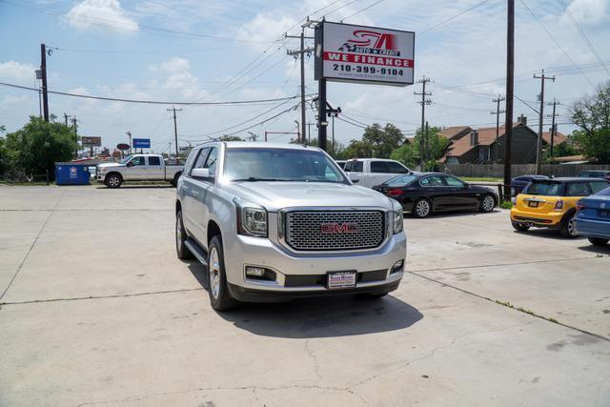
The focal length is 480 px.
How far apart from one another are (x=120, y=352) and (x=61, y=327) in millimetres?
1019

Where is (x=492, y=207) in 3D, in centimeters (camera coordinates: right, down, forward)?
(651, 13, 1664)

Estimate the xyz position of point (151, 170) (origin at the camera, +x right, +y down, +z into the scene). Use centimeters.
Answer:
(-964, -209, 2998)

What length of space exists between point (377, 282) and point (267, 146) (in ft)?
8.46

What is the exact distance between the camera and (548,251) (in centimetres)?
946

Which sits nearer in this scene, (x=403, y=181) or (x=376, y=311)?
(x=376, y=311)

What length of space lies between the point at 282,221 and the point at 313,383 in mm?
1607

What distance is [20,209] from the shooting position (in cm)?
1584

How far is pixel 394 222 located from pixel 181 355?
259 centimetres

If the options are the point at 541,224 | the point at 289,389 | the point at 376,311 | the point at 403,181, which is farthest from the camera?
the point at 403,181

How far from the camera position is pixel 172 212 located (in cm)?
1606

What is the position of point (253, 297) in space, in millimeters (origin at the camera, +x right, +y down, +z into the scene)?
(-519, 942, 4781)

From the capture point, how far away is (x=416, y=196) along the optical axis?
1500 cm

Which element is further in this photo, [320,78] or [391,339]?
[320,78]

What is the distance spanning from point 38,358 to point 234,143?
3506 mm

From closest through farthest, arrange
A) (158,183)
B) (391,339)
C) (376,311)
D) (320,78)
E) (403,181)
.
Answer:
(391,339)
(376,311)
(403,181)
(320,78)
(158,183)

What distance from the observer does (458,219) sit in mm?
14602

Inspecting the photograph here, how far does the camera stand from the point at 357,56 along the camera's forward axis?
25.2 metres

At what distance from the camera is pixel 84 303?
18.6 ft

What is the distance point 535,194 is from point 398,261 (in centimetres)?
788

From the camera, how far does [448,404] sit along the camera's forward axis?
11.2ft

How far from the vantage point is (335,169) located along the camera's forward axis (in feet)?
21.6

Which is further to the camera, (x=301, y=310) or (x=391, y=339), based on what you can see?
(x=301, y=310)
